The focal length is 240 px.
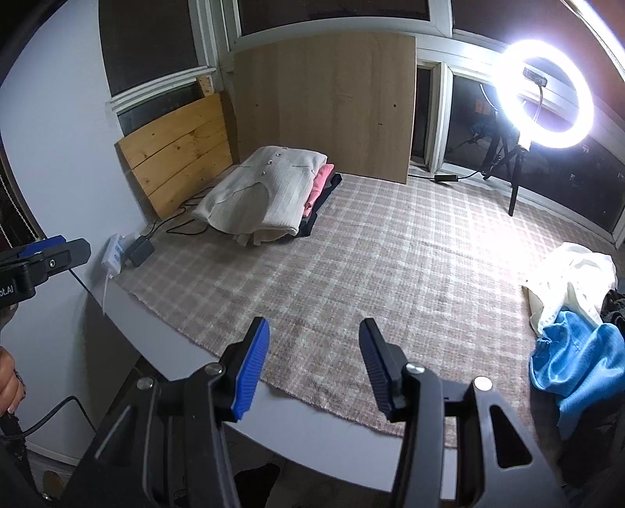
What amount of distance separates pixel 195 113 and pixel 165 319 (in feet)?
1.919

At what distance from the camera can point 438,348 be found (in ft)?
0.874

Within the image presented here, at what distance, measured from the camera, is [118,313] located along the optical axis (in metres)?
0.349

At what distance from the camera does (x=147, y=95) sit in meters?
0.421

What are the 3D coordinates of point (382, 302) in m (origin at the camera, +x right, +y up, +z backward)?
(0.100, -0.060, -0.327)

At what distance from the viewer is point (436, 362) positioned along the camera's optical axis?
254 mm

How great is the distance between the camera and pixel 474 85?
1.223 feet

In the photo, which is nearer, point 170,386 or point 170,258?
point 170,386

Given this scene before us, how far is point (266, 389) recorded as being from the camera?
0.845 feet

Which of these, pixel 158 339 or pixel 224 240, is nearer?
pixel 158 339

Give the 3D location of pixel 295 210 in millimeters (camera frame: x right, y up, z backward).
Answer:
(-27, 82, -387)

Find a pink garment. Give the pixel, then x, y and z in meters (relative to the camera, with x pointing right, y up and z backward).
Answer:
(320, 184), at (0.017, 0.146, -0.443)

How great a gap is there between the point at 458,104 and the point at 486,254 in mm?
406

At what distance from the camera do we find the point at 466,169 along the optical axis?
55.3cm

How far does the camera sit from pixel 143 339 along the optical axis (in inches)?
12.20

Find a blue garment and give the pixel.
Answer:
(578,360)

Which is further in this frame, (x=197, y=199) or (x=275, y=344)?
(x=197, y=199)

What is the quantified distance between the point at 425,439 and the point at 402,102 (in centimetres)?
58.9

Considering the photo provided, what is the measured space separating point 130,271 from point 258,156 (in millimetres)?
395

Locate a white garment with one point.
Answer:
(574, 274)
